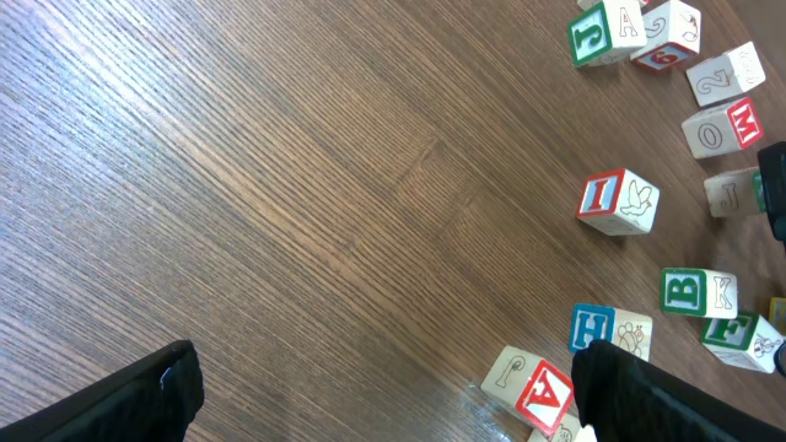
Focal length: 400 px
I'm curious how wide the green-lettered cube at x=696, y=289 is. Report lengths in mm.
About 30 millimeters across.

